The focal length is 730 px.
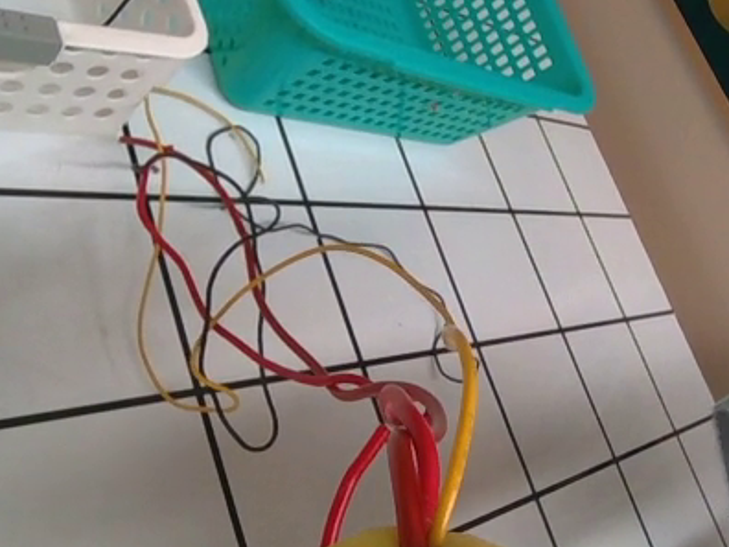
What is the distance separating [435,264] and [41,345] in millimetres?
252

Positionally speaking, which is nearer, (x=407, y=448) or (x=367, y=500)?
(x=407, y=448)

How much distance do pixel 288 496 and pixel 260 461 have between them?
21 mm

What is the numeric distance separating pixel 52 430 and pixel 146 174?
0.439 feet

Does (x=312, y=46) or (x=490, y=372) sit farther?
(x=490, y=372)

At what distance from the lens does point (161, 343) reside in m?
0.329

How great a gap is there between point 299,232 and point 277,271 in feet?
0.109

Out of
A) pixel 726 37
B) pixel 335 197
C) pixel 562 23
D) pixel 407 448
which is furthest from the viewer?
pixel 726 37

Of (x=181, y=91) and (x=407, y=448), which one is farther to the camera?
(x=181, y=91)

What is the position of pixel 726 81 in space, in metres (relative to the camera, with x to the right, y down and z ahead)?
(0.347, -0.183, 0.685)

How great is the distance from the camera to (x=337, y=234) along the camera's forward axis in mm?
431

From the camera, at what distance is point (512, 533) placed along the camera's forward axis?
40.9 centimetres

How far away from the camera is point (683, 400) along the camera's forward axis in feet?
1.968

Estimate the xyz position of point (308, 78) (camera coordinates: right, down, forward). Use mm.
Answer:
(-29, -102, 390)

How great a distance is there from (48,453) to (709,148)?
650 millimetres

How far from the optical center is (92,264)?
0.327 meters

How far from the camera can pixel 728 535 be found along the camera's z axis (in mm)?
551

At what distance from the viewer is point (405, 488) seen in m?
0.090

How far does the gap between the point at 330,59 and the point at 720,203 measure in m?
0.485

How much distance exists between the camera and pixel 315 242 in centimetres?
41.6

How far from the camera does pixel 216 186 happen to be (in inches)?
15.27

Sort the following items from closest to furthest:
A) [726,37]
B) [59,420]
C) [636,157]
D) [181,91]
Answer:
[59,420], [181,91], [726,37], [636,157]

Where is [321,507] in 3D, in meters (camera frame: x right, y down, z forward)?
(-0.020, 0.110, 0.340)
